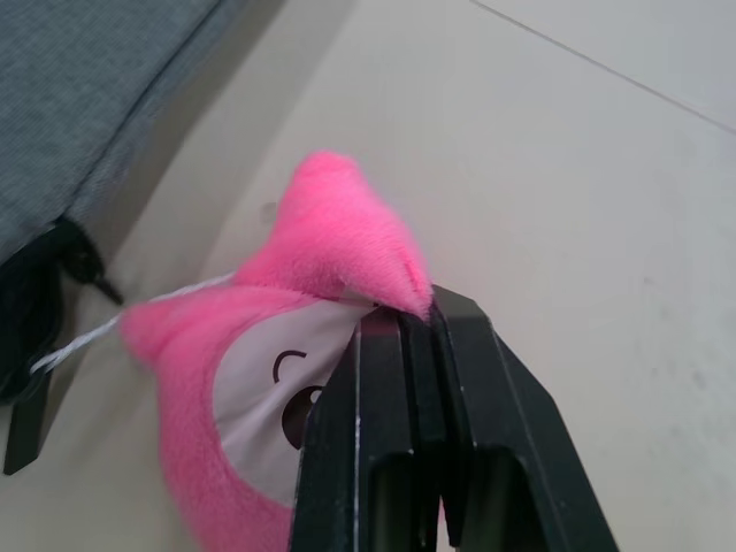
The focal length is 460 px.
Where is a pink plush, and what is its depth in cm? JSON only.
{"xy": [242, 353], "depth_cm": 9.9}
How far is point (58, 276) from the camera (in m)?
0.116
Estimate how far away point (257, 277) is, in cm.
11.2
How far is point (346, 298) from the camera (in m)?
0.103
